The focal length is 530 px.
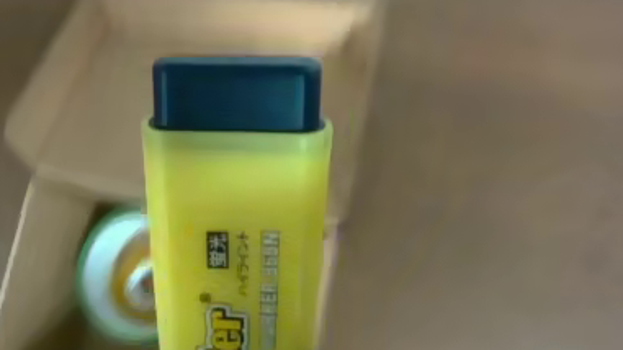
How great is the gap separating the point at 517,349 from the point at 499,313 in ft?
0.082

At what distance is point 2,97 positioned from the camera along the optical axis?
1.392ft

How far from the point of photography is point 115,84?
34.8 cm

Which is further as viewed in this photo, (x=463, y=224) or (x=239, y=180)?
(x=463, y=224)

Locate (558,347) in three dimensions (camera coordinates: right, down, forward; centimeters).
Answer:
(15.9, 11.3, 36.4)

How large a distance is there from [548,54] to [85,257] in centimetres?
36.0

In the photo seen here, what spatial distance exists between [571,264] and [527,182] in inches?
2.37

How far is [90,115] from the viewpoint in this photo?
1.092 feet

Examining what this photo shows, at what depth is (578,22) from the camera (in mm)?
401

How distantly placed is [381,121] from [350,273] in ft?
0.369

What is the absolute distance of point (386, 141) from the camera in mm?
396

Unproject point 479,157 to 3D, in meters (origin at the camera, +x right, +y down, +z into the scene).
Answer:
(0.116, -0.012, 0.389)

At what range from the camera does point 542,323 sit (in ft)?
1.205

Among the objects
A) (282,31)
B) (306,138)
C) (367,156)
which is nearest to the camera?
(306,138)

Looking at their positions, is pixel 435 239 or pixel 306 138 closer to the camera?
pixel 306 138

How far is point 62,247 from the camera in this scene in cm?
35.4

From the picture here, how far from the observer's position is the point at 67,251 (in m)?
0.359

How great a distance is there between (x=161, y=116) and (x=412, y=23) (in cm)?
36.9

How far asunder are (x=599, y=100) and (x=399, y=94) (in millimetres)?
132

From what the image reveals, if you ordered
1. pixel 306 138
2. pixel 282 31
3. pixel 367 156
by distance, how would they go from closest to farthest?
pixel 306 138, pixel 282 31, pixel 367 156

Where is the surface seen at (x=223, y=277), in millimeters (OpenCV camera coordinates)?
(-13, 15, 75)

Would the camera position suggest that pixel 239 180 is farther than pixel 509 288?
No

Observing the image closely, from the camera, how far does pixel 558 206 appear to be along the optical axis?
0.380 m
